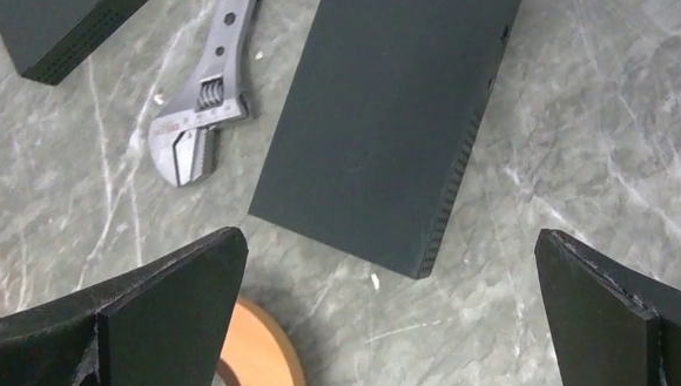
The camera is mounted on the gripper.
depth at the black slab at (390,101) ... 0.25 m
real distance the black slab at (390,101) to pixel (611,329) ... 0.18 m
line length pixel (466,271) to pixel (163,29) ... 0.25 m
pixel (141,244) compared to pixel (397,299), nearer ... pixel (397,299)
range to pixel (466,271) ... 0.25 m
